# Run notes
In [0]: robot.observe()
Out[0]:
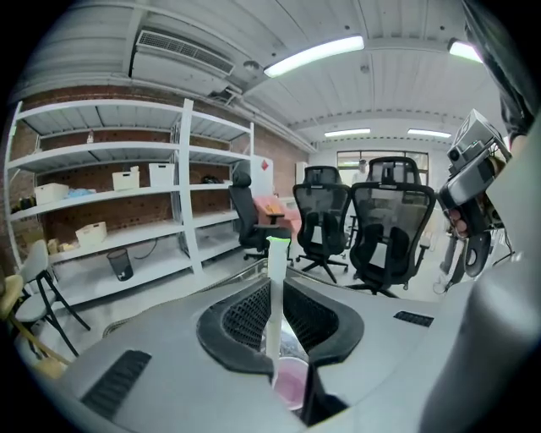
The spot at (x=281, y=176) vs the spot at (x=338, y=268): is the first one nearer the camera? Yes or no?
no
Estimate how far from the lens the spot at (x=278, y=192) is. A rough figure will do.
The depth is 3.6 metres.
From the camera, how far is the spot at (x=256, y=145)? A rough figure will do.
That's 2.7 metres.
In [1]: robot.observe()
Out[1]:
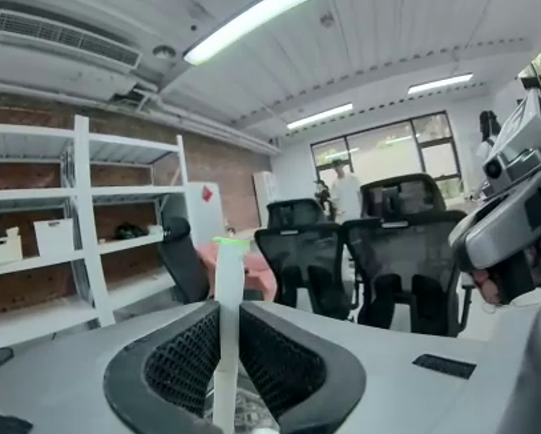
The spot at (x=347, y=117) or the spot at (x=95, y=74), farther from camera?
The spot at (x=347, y=117), it's more distant.
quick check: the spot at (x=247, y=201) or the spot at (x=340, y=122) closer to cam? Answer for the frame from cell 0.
Should be the spot at (x=247, y=201).
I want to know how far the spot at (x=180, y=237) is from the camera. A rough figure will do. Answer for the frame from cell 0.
I'd estimate 1.6 metres.
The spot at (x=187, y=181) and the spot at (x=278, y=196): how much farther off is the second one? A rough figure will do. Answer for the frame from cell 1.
That's about 3.3 metres.
